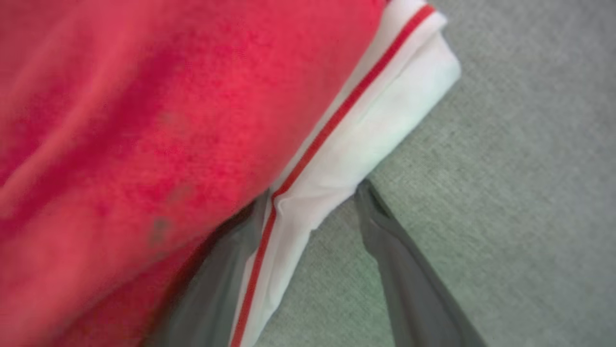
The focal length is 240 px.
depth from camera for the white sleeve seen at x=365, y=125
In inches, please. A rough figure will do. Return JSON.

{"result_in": 3}

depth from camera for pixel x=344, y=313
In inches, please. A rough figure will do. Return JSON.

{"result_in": 4}

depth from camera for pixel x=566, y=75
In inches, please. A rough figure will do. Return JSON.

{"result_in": 3}

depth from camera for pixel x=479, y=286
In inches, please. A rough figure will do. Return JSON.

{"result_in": 4}

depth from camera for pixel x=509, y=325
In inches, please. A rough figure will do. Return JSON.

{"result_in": 4}

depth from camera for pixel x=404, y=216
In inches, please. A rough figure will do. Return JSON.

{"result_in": 4}

